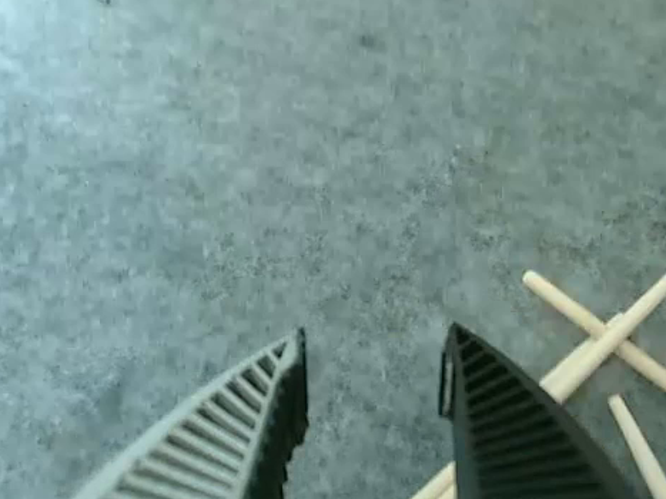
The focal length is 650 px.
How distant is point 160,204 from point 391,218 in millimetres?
72

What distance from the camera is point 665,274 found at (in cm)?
20.2

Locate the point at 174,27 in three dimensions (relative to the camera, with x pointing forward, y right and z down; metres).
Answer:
(0.227, -0.055, -0.077)

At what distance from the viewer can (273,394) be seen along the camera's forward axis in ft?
0.351

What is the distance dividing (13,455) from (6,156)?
8.9cm

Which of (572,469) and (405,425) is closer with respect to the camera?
(572,469)

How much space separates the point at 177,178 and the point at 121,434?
0.251ft

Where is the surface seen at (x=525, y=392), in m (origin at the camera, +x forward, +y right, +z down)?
(0.105, 0.031, 0.023)

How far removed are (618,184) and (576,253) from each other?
3.0cm

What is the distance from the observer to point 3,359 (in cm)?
18.5

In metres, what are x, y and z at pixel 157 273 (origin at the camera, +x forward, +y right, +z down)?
(0.195, -0.052, 0.007)

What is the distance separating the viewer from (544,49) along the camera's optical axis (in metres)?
0.231

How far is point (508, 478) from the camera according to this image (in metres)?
0.085

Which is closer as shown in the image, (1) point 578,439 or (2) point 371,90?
(1) point 578,439

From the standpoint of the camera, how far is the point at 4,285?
0.191 m

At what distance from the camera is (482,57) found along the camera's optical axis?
0.229 m

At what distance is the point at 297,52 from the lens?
8.90 inches

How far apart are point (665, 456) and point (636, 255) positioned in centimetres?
6.1

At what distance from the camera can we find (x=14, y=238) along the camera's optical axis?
0.196 meters

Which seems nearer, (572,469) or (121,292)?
(572,469)
